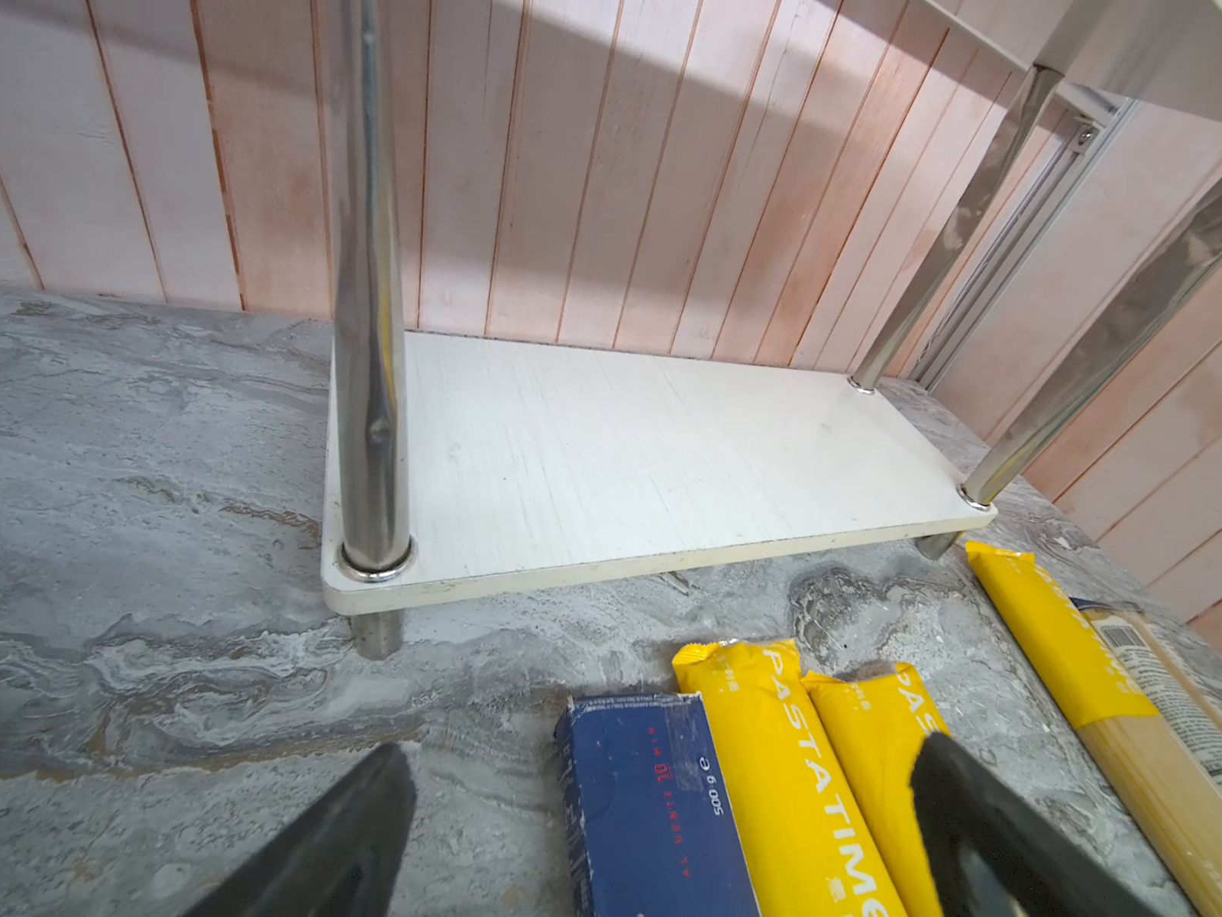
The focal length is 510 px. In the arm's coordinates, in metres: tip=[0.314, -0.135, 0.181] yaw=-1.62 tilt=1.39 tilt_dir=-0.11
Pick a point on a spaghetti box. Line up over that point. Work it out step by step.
Spaghetti box: at (657, 861)
Where the gripper would land: below the picture
Gap right in the picture ≈ 0.040 m
Gap up in the picture ≈ 0.029 m
Picture right, in the arm's axes = (cos(yaw), sin(yaw)) = (cos(-1.62), sin(-1.62)) = (-0.049, -0.999)
Picture up, in the arm's axes = (-sin(yaw), cos(yaw)) = (0.999, -0.049)
Move = gap right × picture right + gap up × picture up = 0.040 × (-0.049, -0.999) + 0.029 × (0.999, -0.049) = (0.027, -0.041) m
New position = tip + move = (0.314, -0.135) + (0.027, -0.041) = (0.341, -0.176) m
Distance to move = √(0.027² + (-0.041)²) = 0.049 m
Lined up before moving (within 0.02 m)? 0.049 ≥ 0.02, so no
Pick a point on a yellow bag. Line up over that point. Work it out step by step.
Yellow bag: at (816, 864)
Where the gripper would land: below the picture
Gap right in the picture ≈ 0.118 m
Gap up in the picture ≈ 0.038 m
Picture right, in the arm's axes = (cos(yaw), sin(yaw)) = (cos(-1.62), sin(-1.62)) = (-0.049, -0.999)
Picture up, in the arm's axes = (-sin(yaw), cos(yaw)) = (0.999, -0.049)
Move = gap right × picture right + gap up × picture up = 0.118 × (-0.049, -0.999) + 0.038 × (0.999, -0.049) = (0.032, -0.120) m
New position = tip + move = (0.314, -0.135) + (0.032, -0.120) = (0.346, -0.255) m
Distance to move = √(0.032² + (-0.120)²) = 0.124 m
Lined up before moving (within 0.02 m)? 0.124 ≥ 0.02, so no
